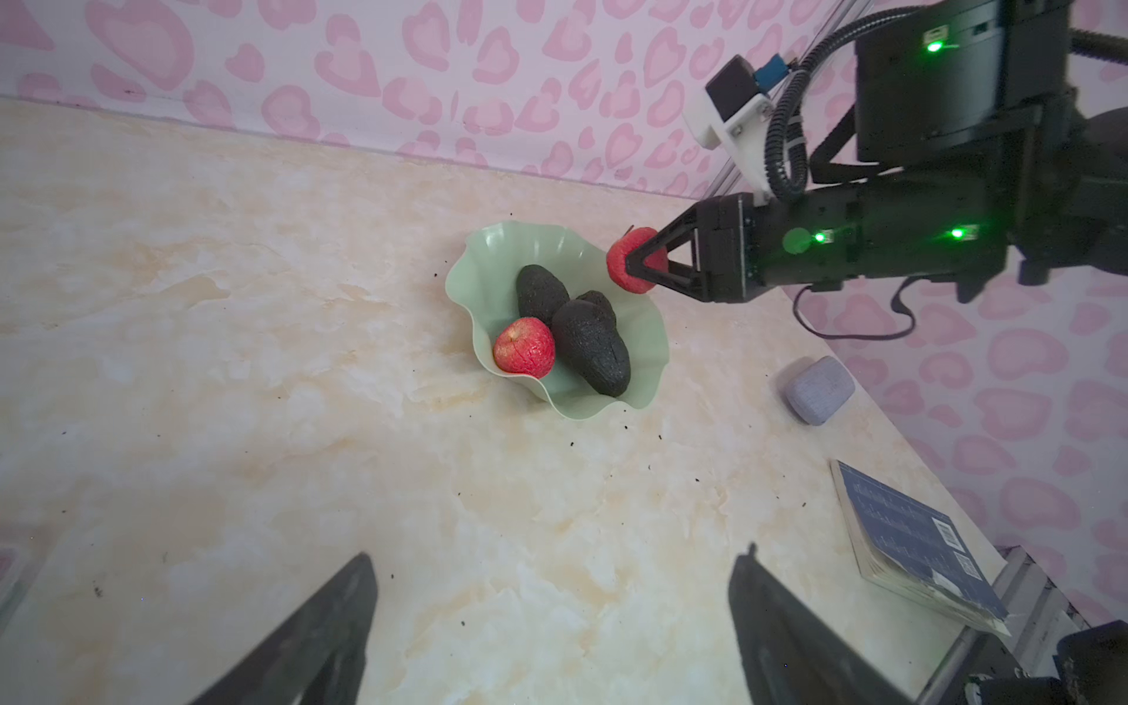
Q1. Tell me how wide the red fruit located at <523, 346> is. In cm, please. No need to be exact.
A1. 5 cm

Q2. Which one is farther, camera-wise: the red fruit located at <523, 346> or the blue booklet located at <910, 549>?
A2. The blue booklet

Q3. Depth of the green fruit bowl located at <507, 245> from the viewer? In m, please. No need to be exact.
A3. 0.42 m

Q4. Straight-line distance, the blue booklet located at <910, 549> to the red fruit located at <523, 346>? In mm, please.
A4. 484 mm

